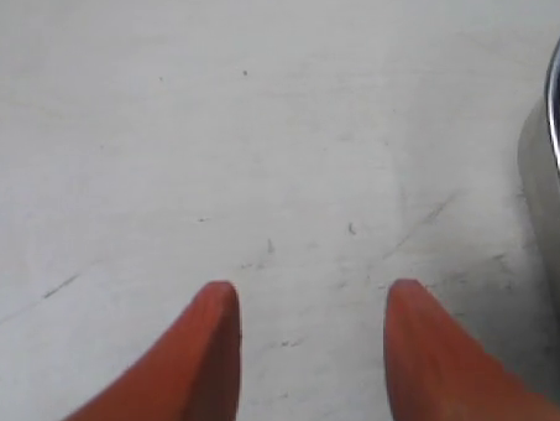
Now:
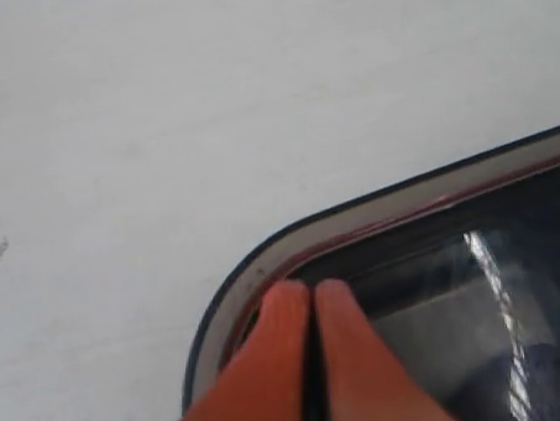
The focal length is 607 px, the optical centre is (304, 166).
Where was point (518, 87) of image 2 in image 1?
out of view
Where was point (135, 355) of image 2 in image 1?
[390, 90]
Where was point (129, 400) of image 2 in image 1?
[383, 125]
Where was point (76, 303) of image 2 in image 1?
[340, 38]
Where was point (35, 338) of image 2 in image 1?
[303, 61]
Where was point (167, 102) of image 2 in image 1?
out of view
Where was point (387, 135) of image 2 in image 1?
out of view
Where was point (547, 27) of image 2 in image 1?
out of view
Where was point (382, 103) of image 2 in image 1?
out of view
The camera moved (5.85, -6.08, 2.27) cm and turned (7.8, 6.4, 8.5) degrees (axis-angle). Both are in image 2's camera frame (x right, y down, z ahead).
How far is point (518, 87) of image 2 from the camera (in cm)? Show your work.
In image 1: out of view, so can't triangulate
Depth ≈ 23.6 cm
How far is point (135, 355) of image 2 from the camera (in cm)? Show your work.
In image 1: (390, 90)
Lens distortion: small
Corrected for the turn = (390, 90) rotated by (-7.8, -6.4, -8.5) degrees = (315, 166)
Disparity in y = 166 - 355 = -189 px
Pixels from centre = 166 - 166 = 0 px
Depth = (focal length · move down - pixels from centre · move ahead) / disparity = (607 · (-6.08) - 0 · 2.27) / (-189) = (-3690.56 - 0) / (-189) = -3690.56 / (-189) = 19.5 cm
